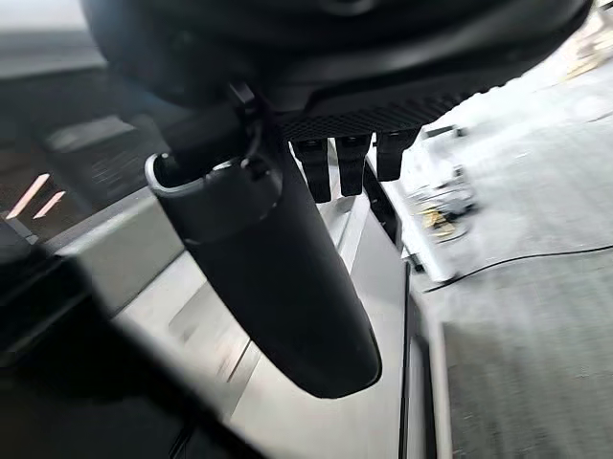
how far between the spot at pixel (492,330) and the spot at pixel (536,374)
In millimetres, please. Answer: 139
Find the depth of the spot at pixel (558,364). In millimetres, please. Answer: 551
What depth would a depth sensor at the camera report for the spot at pixel (532,327) in millimetres? Answer: 643
Between the spot at pixel (481,207) and the spot at pixel (50,98), which is further from where the shot was taken? Answer: spot at pixel (481,207)
What depth does the camera see the spot at pixel (536,374) at in millimetres? Answer: 562
What depth does the camera see the spot at pixel (477,415) at in millimetres? Answer: 571
How far is the spot at pixel (492,330) from me, looking through this camera in millimetres? Answer: 693
